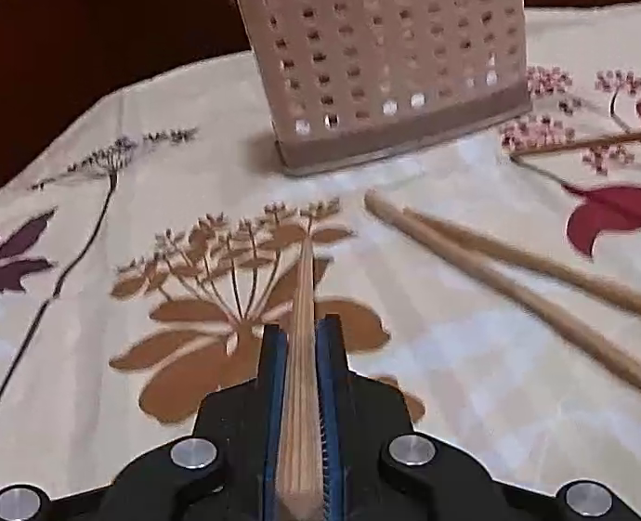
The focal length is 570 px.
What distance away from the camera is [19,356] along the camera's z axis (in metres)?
0.28

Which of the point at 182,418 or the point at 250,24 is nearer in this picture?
the point at 182,418

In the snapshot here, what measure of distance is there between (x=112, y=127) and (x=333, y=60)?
1.131 feet

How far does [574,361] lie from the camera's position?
0.21 metres

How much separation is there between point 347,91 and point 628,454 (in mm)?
258

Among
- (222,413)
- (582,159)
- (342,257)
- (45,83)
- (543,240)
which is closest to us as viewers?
(222,413)

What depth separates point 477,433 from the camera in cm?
20.0

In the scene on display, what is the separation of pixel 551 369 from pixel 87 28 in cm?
103.4

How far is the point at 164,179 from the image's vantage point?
1.342 ft

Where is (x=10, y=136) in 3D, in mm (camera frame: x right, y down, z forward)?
(-501, -192, 807)

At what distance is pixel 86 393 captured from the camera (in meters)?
0.25

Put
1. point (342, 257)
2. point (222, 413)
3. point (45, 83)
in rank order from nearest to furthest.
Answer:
point (222, 413), point (342, 257), point (45, 83)

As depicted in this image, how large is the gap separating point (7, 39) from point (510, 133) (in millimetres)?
816

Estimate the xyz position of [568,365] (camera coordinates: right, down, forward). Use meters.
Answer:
(0.100, 0.044, 0.214)

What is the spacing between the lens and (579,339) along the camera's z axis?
0.724 ft

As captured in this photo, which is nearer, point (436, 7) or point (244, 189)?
point (436, 7)

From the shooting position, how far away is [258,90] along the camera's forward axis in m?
0.55

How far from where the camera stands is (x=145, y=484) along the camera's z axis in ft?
0.23

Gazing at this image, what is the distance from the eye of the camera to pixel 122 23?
95.2cm

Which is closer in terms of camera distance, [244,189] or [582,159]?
[582,159]

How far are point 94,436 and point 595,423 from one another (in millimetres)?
206

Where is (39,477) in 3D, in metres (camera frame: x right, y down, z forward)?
(-0.121, 0.098, 0.215)

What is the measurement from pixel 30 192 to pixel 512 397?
1.354ft
